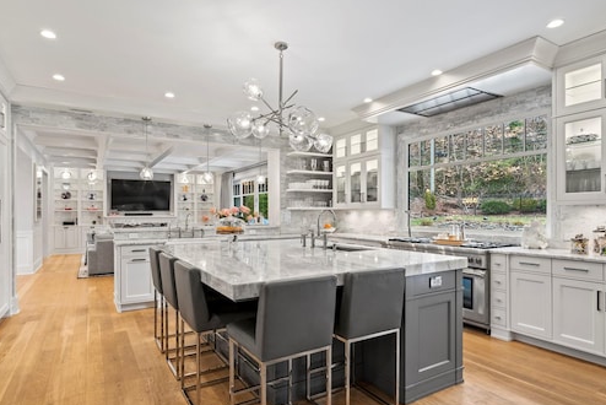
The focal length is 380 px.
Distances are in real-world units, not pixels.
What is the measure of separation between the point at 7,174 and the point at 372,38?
4458 mm

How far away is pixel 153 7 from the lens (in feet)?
9.26

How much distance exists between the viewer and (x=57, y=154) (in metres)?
9.15

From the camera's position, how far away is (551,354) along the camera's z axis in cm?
329

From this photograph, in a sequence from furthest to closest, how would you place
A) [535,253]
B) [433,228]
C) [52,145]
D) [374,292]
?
[52,145] > [433,228] > [535,253] > [374,292]

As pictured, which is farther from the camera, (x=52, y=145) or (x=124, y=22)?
(x=52, y=145)

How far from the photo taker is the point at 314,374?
2538 mm

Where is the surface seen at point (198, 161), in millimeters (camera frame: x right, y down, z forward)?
(-2880, -1118, 10316)

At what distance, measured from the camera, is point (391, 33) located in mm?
3264

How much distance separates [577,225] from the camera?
370 centimetres

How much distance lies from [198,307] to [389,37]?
107 inches

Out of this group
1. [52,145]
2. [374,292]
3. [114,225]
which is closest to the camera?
[374,292]

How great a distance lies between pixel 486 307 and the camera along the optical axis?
378cm

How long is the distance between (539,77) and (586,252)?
1.74 metres

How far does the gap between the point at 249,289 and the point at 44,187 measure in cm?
1075

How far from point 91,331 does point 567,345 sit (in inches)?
179

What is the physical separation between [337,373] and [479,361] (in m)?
1.33

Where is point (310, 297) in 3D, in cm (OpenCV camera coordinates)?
(4, 48, 189)

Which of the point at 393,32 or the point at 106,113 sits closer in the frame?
the point at 393,32

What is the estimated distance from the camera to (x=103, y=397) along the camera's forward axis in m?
2.53

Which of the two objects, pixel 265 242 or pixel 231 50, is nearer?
pixel 231 50

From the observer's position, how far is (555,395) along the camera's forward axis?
8.29ft

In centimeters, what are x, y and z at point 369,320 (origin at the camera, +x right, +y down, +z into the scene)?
(38, 68, 213)
